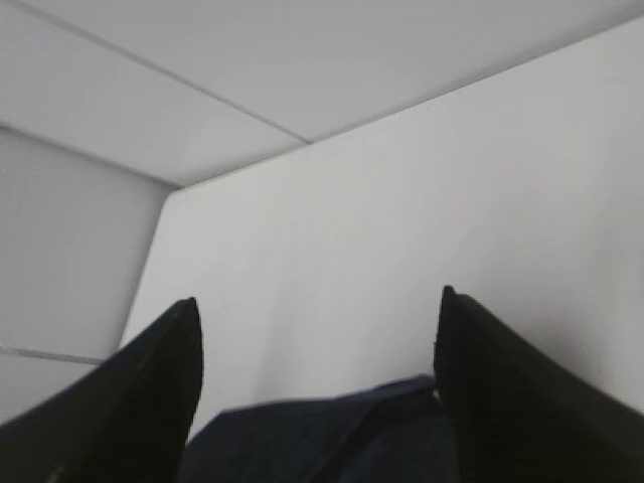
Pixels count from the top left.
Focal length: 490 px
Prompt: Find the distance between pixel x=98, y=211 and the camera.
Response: 77.3 cm

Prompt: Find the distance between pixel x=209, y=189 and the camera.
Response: 70.6 cm

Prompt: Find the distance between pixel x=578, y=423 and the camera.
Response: 6.9 cm

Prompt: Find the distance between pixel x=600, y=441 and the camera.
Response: 6.4 cm

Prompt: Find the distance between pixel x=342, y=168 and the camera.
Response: 45.1 cm

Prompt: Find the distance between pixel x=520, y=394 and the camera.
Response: 7.8 cm

